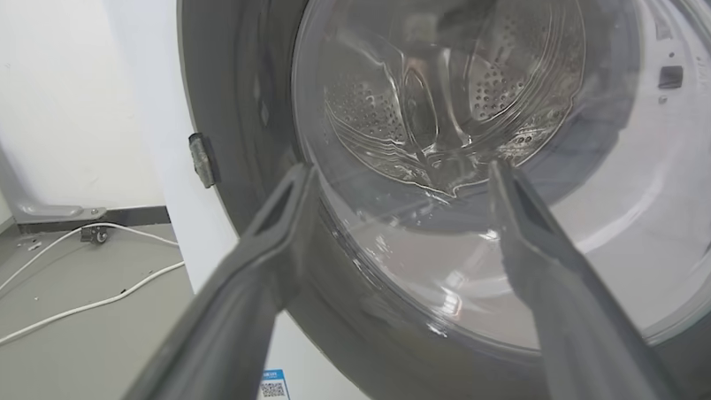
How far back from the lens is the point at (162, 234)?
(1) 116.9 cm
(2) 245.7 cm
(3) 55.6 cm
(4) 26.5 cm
1
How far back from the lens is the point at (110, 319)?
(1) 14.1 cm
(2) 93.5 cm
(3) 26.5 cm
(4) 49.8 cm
2
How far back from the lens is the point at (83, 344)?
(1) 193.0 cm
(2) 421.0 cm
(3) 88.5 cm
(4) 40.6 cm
3
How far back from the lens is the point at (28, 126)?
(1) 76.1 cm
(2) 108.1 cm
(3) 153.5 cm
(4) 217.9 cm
2
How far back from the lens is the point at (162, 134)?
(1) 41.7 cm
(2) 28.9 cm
1
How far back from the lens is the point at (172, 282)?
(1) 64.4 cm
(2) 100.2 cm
2
